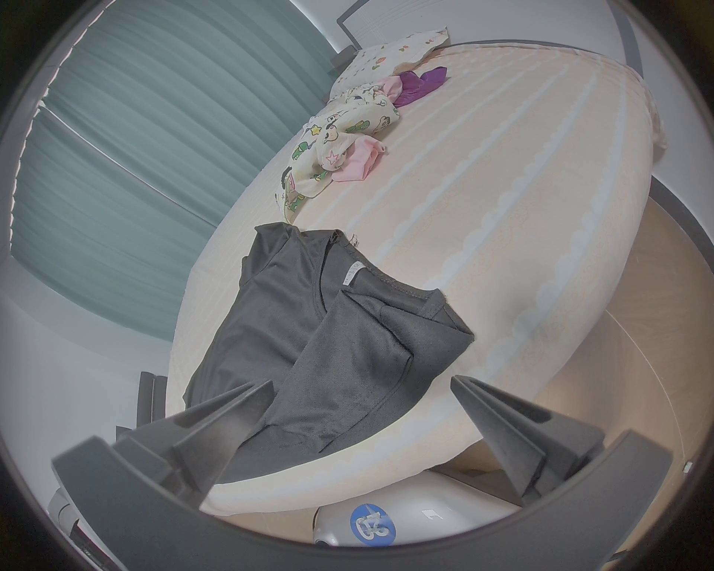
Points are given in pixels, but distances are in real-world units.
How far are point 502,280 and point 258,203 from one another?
0.75 m

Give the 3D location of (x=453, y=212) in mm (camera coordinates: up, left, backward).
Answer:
(76, -100, -180)

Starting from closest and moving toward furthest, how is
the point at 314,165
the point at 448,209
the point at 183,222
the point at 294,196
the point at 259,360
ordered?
1. the point at 448,209
2. the point at 259,360
3. the point at 314,165
4. the point at 294,196
5. the point at 183,222

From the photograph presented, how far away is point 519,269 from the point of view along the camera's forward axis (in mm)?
125

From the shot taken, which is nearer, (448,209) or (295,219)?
(448,209)

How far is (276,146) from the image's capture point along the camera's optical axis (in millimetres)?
1246

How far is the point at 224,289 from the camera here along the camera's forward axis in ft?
1.56

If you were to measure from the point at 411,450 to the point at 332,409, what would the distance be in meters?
0.07

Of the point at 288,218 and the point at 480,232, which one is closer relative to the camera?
the point at 480,232

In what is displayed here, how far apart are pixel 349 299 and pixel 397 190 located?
6.42 inches

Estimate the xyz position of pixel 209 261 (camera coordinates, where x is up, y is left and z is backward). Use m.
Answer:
(0.117, 0.696, -0.773)

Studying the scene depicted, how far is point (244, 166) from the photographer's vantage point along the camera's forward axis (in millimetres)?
1228

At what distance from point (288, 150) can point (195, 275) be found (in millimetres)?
863

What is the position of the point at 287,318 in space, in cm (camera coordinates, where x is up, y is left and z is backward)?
(-4.3, 9.2, -24.7)

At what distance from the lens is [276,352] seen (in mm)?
231

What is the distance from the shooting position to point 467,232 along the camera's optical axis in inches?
6.41

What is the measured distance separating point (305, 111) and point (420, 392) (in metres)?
1.84

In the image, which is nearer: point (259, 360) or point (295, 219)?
point (259, 360)

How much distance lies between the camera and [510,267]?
13.0cm

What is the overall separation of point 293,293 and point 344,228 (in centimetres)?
11.7

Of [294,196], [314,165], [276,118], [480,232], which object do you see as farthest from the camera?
[276,118]

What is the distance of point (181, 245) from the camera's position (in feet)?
4.43

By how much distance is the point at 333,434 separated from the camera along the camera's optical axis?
13.8 cm
